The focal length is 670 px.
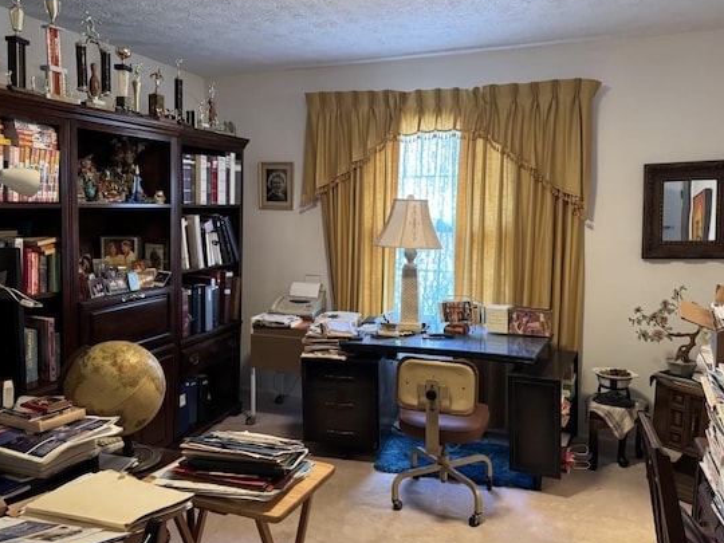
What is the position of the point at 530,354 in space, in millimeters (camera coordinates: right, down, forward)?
(834, 413, 3355)

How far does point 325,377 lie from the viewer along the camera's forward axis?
12.4 ft

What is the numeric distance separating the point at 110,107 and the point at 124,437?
6.58ft

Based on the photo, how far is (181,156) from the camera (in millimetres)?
3858

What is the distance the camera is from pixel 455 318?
392 cm

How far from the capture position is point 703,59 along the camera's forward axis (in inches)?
147

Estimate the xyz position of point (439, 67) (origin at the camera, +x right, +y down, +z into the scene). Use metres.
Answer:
(0.48, -1.27, 4.23)

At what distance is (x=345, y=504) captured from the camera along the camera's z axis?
10.6 feet

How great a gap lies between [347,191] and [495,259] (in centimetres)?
106

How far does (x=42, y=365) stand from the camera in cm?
296

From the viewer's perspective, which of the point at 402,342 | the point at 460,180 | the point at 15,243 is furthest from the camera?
the point at 460,180

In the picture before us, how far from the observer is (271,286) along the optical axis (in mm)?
4811

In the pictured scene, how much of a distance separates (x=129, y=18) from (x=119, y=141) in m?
0.65

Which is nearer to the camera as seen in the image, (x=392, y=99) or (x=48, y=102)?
(x=48, y=102)

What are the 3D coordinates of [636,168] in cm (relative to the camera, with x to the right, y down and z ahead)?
(157, -59, 391)

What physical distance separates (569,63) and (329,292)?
2084 millimetres

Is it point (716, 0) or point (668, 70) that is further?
point (668, 70)

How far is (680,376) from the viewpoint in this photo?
3.55 metres

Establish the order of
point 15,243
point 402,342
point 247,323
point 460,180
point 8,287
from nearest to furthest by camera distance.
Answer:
point 8,287 < point 15,243 < point 402,342 < point 460,180 < point 247,323

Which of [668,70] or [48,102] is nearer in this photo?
[48,102]

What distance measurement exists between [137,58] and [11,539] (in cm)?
353

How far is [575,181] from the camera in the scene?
12.9 ft

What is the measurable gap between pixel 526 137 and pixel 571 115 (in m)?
0.28
